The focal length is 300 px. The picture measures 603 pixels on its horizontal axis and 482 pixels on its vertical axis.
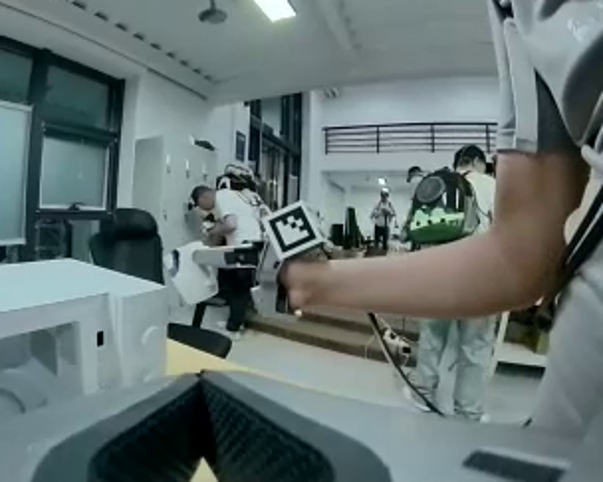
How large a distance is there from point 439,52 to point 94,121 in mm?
3709

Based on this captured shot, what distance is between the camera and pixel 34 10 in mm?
1308

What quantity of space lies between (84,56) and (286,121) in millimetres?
3713

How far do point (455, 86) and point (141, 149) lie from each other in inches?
221.78

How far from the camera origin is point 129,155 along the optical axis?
260.9 cm

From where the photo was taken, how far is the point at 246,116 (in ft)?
15.256

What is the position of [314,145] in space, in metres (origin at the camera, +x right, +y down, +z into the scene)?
(0.283, -1.736, 5.477)

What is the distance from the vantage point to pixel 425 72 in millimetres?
2959

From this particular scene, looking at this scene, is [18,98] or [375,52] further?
[375,52]

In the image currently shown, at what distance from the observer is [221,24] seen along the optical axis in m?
2.364

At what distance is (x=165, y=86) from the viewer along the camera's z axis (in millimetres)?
2916

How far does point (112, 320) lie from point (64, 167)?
2.753 meters

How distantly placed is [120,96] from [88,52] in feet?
2.204

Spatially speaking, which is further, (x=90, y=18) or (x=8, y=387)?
(x=90, y=18)

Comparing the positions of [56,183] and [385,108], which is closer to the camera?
[56,183]

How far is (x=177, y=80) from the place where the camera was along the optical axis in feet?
9.850

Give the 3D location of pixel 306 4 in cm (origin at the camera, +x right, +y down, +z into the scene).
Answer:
(17.0, -200.4, 221.6)

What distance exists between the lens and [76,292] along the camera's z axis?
12.68 inches

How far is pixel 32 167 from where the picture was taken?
1.818 meters

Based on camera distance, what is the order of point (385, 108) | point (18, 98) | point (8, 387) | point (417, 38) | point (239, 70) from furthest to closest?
1. point (385, 108)
2. point (239, 70)
3. point (417, 38)
4. point (18, 98)
5. point (8, 387)

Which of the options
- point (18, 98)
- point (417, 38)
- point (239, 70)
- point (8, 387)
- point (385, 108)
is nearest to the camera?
point (8, 387)

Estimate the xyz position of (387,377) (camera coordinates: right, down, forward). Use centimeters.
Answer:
(70.8, 105.3, 233.0)

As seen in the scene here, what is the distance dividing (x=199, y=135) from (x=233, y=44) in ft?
4.191
